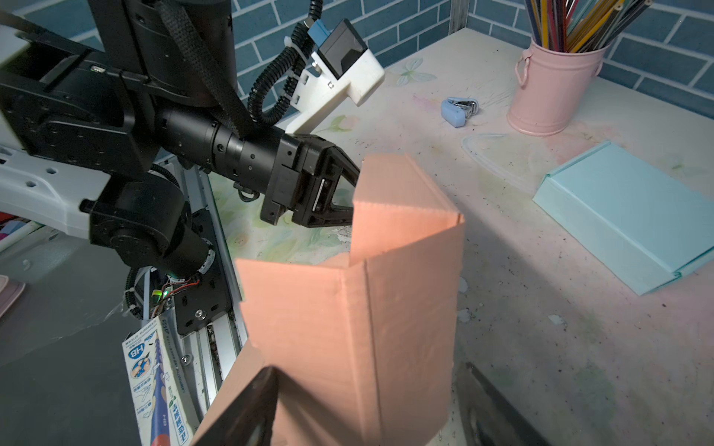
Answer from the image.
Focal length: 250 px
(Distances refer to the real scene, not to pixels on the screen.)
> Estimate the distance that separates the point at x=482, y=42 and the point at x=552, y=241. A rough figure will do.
20 inches
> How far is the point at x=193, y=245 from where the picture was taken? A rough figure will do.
14 inches
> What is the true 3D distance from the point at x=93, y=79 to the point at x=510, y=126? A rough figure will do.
20 inches
